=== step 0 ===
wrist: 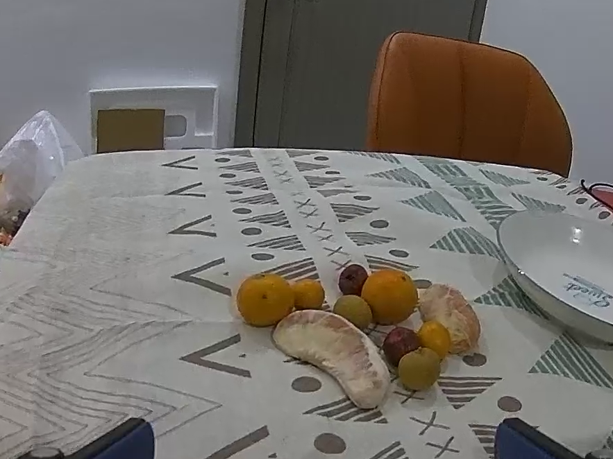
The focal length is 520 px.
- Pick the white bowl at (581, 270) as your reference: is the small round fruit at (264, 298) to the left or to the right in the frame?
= left
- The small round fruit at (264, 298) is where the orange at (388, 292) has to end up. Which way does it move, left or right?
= left
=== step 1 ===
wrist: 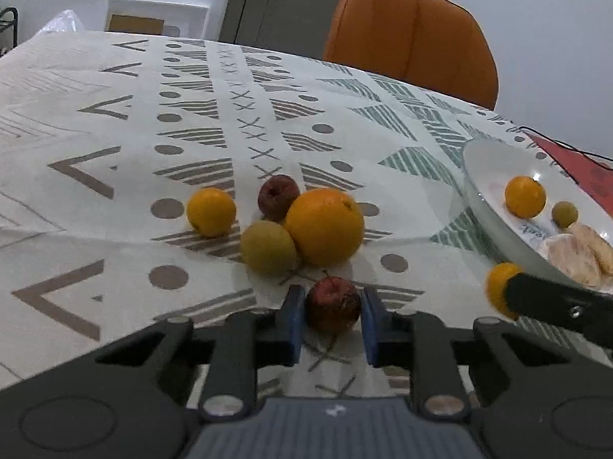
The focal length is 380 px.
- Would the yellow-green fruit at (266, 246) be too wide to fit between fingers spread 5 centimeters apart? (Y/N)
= N
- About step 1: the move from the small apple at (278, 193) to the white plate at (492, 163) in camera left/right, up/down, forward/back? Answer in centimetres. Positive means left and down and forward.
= (-17.7, -3.3, +12.4)
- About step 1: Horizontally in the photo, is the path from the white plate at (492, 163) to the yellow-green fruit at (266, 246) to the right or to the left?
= left
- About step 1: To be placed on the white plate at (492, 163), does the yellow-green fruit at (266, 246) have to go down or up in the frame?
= up
